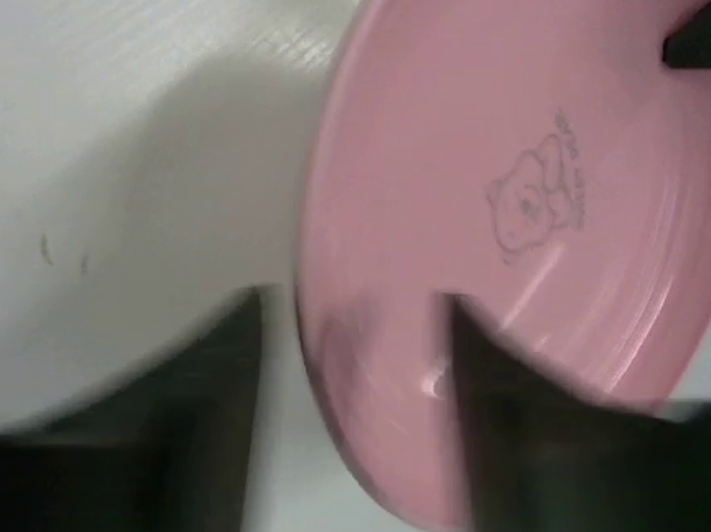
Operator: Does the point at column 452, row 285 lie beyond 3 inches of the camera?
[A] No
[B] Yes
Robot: B
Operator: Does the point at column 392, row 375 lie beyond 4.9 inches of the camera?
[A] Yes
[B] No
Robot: A
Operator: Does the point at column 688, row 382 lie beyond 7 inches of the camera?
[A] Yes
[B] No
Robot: A
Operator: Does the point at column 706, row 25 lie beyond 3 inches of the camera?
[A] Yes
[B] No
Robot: A
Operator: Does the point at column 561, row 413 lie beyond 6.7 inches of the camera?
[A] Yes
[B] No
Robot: B
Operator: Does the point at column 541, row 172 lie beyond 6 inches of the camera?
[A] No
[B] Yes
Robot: B
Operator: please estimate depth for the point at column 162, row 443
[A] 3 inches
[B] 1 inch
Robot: A
